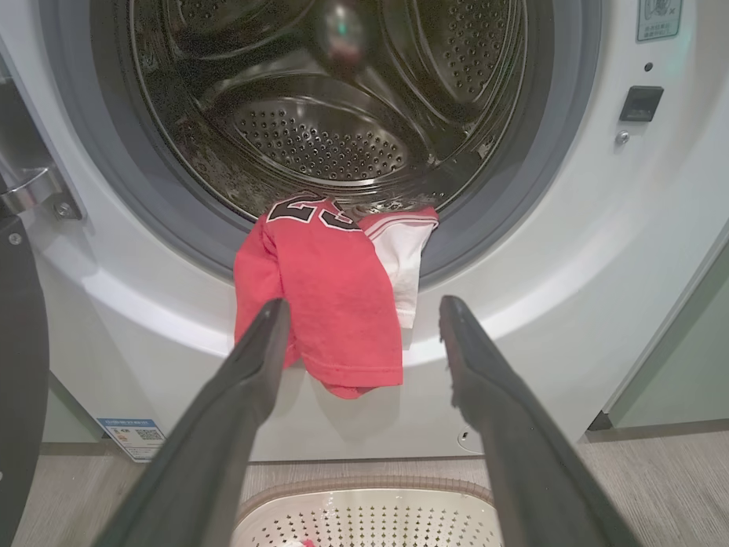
For this image, is the grey gasket near (126, 179) less than 10 cm away from the camera? No.
Which is nearer to the camera, would you say: the jersey near (331, 304) or the surface at (653, 468)? Reply in plain English. Of the jersey near (331, 304) and the surface at (653, 468), nearest the camera position is the jersey near (331, 304).
I'd like the distance from the camera to the surface at (654, 370). Reply in plain English. From where the picture was taken, the surface at (654, 370) is about 41.3 cm away.
Please identify which of the surface at (179, 384) and the surface at (702, 436) is nearest the camera. Reply in plain English. When the surface at (179, 384) and the surface at (702, 436) are compared by distance to the camera, the closer is the surface at (179, 384).
Estimate how far from the lens the surface at (154, 427) is. Reply in plain English. By my estimate, the surface at (154, 427) is 46.9 cm from the camera.
